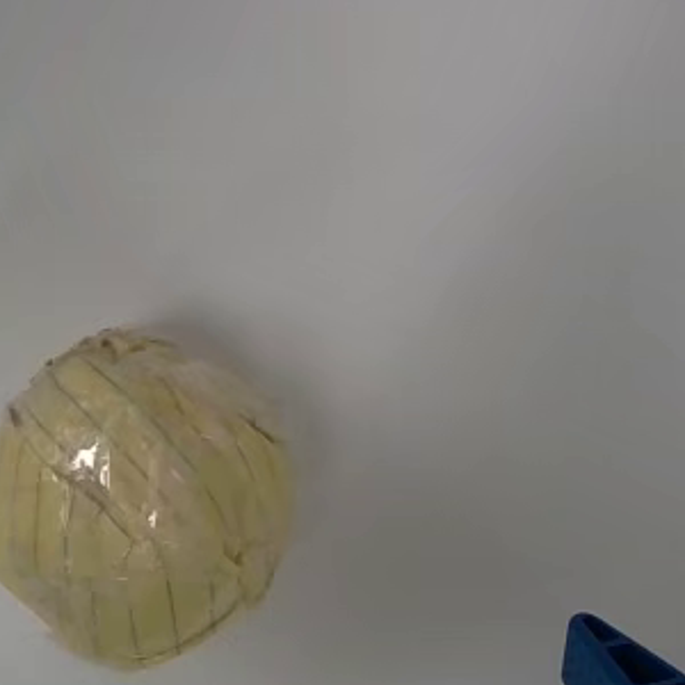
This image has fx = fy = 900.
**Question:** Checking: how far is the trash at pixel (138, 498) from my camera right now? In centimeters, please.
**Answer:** Its depth is about 16.6 cm.

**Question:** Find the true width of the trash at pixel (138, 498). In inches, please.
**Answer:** roughly 2.5 in

